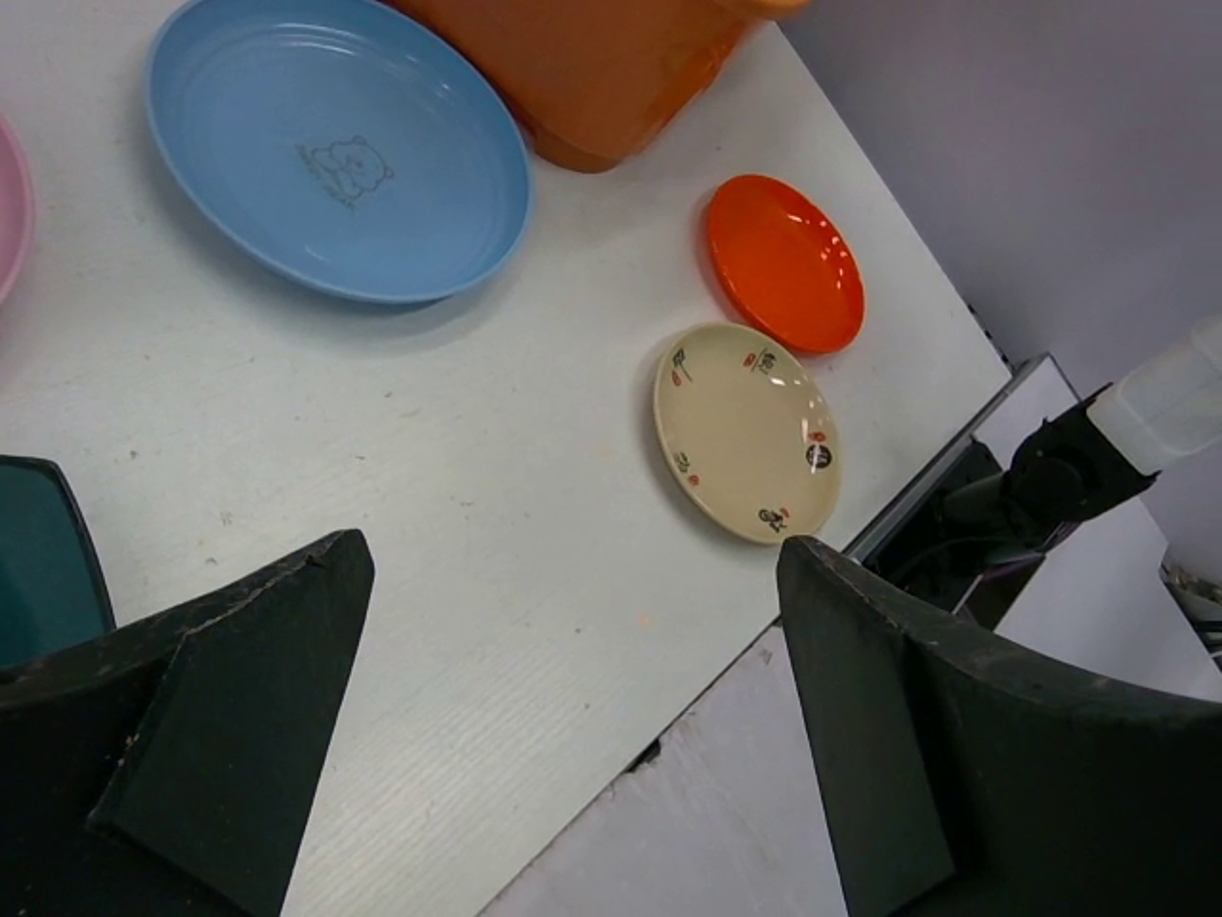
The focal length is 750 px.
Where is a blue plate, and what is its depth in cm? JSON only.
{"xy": [325, 128], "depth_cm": 41.0}
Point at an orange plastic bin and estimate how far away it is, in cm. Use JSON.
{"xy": [596, 75], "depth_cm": 41.8}
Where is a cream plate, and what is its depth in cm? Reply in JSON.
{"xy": [745, 425], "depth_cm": 49.7}
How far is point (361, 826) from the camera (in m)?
0.311
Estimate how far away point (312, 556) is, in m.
0.125
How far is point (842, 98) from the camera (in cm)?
75.5
